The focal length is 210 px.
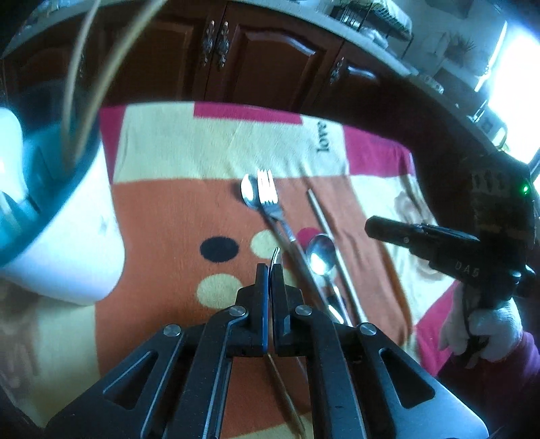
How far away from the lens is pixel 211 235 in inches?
7.77

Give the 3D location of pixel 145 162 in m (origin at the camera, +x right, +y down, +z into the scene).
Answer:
(-0.141, -0.069, 0.205)

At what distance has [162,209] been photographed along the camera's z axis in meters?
0.195

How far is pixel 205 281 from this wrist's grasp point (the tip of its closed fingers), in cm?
6.9

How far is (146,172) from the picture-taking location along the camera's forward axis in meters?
0.206

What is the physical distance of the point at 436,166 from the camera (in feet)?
1.975

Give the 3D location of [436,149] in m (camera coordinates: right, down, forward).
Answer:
(0.672, -0.288, 0.585)

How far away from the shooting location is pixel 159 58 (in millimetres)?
391

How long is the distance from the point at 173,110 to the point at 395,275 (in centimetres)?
36.0

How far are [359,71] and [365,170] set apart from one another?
1.851 feet

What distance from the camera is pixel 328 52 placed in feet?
1.649

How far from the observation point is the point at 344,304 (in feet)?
0.634

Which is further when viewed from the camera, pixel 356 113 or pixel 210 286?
pixel 356 113

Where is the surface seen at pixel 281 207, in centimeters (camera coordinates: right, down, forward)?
(1.8, -1.6, 24.5)

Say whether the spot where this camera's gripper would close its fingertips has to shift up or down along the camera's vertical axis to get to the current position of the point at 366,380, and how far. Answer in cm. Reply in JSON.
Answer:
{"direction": "down", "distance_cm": 1.8}

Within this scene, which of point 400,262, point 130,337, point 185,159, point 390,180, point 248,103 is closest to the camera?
point 130,337

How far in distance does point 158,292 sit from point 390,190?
40.7 centimetres

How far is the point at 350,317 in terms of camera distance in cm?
18.7

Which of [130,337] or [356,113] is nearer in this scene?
[130,337]

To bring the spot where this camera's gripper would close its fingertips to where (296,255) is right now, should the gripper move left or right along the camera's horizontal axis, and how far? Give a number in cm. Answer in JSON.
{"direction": "right", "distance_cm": 3.0}

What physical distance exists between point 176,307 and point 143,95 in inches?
24.85

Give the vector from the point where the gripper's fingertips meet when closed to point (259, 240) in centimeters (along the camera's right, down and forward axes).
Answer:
(-0.7, -1.6, 8.0)

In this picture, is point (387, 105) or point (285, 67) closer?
point (285, 67)

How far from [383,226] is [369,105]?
2.780 feet

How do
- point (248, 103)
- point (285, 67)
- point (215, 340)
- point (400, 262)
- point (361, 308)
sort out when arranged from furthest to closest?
point (248, 103), point (285, 67), point (400, 262), point (361, 308), point (215, 340)

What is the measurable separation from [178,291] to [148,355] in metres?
0.113

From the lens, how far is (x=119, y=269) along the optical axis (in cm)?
14.0
